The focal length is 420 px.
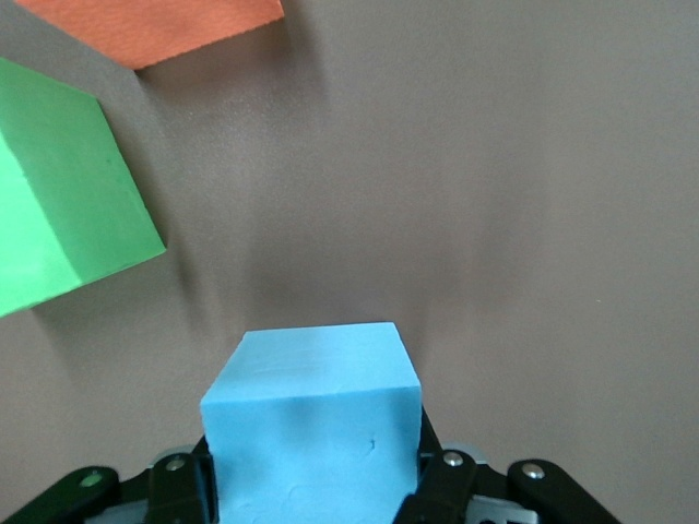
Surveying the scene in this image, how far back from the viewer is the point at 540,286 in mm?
177

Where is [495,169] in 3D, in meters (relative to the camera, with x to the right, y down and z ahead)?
(0.057, -0.037, 0.166)

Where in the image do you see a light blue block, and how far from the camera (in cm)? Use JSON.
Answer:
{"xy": [311, 421], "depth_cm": 11.4}

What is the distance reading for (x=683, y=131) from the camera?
16.8cm

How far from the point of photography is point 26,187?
3.99 inches

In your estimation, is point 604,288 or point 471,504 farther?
point 604,288

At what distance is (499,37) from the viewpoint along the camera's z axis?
0.157 m

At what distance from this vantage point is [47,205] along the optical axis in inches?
4.13

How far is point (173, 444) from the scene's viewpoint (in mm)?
177

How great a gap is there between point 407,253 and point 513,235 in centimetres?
4.4

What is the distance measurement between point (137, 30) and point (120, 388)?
0.436 feet

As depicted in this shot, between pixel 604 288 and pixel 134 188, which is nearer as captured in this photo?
pixel 134 188

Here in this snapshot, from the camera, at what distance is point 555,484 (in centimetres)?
9.9

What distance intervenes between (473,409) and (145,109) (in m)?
0.180

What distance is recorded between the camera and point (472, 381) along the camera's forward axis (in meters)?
0.183

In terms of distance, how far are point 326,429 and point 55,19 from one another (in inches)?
5.00

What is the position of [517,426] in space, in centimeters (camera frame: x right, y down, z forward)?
(7.4, 7.3, 18.8)

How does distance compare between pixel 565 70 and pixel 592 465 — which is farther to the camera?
pixel 592 465
